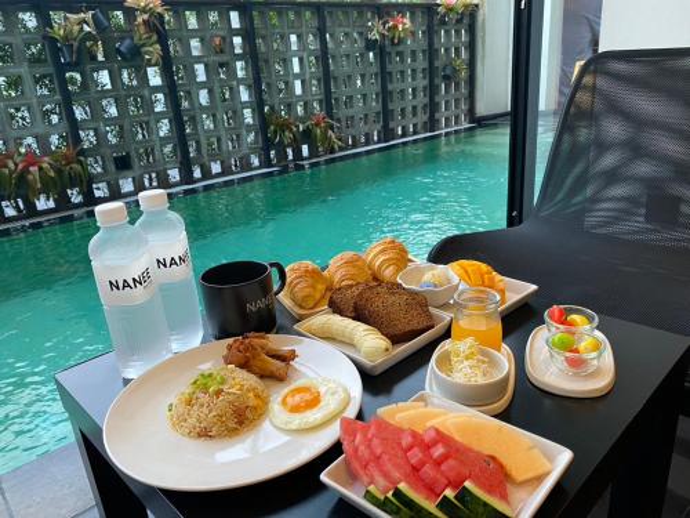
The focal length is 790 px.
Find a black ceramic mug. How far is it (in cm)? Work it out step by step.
Location: (240, 297)
Edges: (206, 319), (284, 270)
Size in the image = √((284 - 206)² + (319 - 270)²) = 92 px
Real size ≈ 11.5 cm
Depth = focal length × real size / size in the image = 790 × 11.5 / 92 = 98.8 cm
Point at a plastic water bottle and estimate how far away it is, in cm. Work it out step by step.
Location: (129, 292)
Edges: (108, 203), (146, 369)
Size in the image = √((146 - 108)² + (369 - 203)²) = 170 px
Real size ≈ 19.9 cm
Depth = focal length × real size / size in the image = 790 × 19.9 / 170 = 92.5 cm
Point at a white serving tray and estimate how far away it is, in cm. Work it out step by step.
Location: (396, 350)
Edges: (300, 333), (445, 332)
Size in the image = √((445 - 300)² + (333 - 332)²) = 145 px
Real size ≈ 17.0 cm
Depth = focal length × real size / size in the image = 790 × 17.0 / 145 = 92.6 cm
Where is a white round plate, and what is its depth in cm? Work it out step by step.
Location: (220, 456)
Edges: (106, 448), (360, 395)
Size in the image = √((360 - 106)² + (448 - 395)²) = 259 px
Real size ≈ 26.3 cm
Depth = focal length × real size / size in the image = 790 × 26.3 / 259 = 80.2 cm
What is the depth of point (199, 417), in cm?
82.5
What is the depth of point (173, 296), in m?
0.997
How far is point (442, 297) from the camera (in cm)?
103.4
